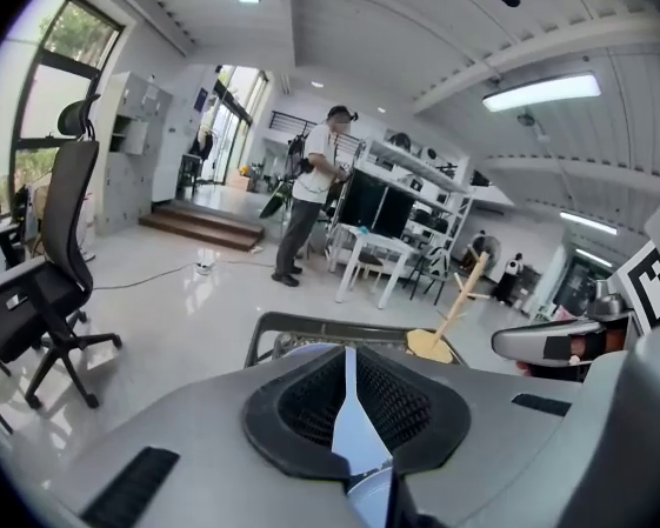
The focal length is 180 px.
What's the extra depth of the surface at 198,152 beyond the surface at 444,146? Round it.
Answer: Roughly 0.6 m.
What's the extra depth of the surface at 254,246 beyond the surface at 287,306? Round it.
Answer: Roughly 0.8 m.
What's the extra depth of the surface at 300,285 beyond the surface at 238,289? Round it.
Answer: Roughly 0.4 m.
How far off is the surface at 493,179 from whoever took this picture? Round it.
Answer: Maybe 2.7 m.
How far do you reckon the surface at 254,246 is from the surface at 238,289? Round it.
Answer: About 1.0 m, straight-line.
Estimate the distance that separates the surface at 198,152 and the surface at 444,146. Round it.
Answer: About 4.9 m, straight-line.
